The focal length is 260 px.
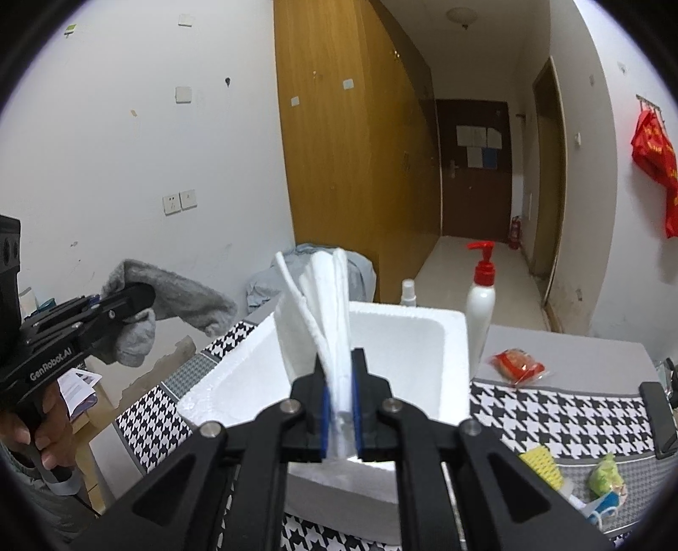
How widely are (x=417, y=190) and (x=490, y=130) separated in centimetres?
188.4

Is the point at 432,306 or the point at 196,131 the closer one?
the point at 196,131

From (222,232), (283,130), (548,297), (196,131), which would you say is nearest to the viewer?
(196,131)

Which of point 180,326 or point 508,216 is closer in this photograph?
point 180,326

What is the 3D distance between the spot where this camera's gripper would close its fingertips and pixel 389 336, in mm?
118

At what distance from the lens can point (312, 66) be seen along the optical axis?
3.598 feet

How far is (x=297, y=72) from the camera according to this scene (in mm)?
1150

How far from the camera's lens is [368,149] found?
122.0cm

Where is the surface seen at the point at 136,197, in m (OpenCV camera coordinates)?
(-0.823, -0.368, 0.765)

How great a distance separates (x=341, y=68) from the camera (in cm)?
104.1

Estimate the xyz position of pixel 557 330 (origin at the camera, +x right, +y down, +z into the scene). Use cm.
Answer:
(148.6, 28.9, 129.3)

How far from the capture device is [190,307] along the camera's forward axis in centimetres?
17.1

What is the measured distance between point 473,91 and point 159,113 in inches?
144.03

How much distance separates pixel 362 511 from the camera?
10.2 cm

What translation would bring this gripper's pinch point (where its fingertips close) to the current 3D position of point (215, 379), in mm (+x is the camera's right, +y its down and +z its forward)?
(-92, 30, 36)

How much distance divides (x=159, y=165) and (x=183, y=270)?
0.498 m

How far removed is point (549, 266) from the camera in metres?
2.012

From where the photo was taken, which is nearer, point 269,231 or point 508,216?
point 269,231

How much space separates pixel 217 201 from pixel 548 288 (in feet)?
7.751

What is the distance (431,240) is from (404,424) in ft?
10.356

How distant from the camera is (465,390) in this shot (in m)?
0.137

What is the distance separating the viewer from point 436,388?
0.158 meters

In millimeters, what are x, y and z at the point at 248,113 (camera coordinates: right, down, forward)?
(-507, -972, 1142)

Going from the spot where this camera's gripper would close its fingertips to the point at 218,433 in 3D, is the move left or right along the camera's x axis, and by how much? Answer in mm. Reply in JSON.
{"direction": "left", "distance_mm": 35}

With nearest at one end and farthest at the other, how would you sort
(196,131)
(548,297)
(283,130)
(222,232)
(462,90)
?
(196,131)
(222,232)
(283,130)
(548,297)
(462,90)

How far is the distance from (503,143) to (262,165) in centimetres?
318.8

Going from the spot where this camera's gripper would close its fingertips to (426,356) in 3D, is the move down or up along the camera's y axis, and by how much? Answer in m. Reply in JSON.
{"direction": "down", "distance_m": 0.025}
